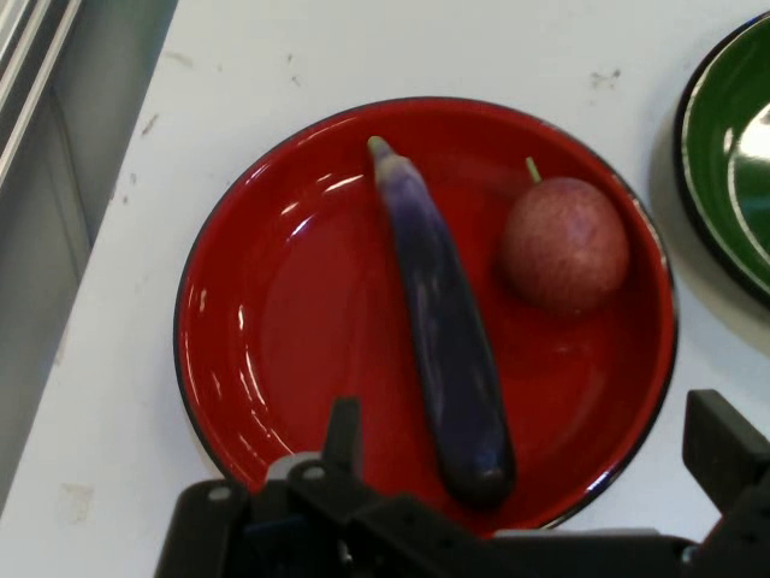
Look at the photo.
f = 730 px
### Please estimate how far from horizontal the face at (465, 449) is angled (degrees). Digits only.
6

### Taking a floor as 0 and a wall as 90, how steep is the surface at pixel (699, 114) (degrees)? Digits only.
44

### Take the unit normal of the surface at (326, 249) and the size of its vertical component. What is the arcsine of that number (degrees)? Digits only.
88

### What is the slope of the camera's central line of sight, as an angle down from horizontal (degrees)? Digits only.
64

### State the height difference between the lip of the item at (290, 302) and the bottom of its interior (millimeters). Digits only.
35

